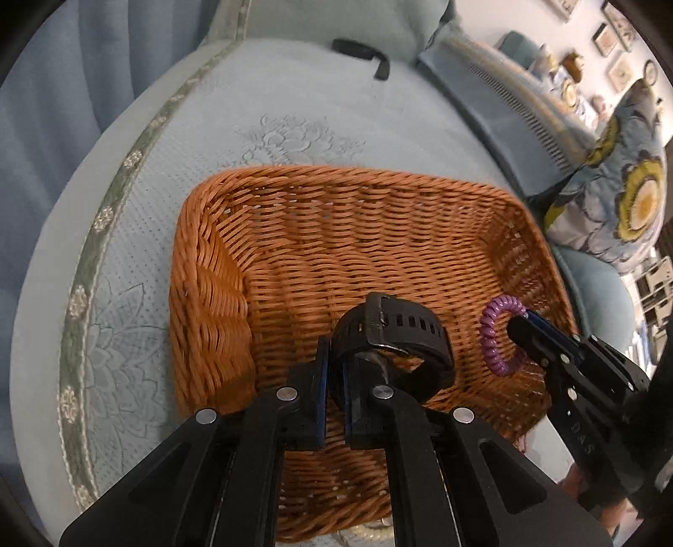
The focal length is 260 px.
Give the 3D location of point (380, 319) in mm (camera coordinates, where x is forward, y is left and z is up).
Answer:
(93, -16, -15)

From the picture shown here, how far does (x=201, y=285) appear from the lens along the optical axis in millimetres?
108

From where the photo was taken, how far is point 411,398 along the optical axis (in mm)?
74

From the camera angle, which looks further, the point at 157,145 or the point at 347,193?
the point at 157,145

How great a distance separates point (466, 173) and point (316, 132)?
23.0cm

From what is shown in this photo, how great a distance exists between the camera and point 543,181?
1.120 feet

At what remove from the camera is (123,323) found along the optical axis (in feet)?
0.451

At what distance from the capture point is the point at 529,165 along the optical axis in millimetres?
365

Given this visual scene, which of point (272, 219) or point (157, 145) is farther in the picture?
point (157, 145)

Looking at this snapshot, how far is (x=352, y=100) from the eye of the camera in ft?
1.144

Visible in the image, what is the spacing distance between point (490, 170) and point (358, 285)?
394 mm

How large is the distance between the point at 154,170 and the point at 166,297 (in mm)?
146

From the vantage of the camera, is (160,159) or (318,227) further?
(160,159)

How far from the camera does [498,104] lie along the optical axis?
1.364ft

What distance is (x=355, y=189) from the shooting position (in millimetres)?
160

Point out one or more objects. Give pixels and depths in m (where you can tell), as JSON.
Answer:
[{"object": "pale blue-green quilted cushion", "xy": [219, 139], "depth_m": 0.235}, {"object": "floral pillow", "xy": [618, 189]}, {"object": "black watch", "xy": [396, 333], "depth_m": 0.089}]

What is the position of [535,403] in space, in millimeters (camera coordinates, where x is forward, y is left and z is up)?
(126, -141, -88)

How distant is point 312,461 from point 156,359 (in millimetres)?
118
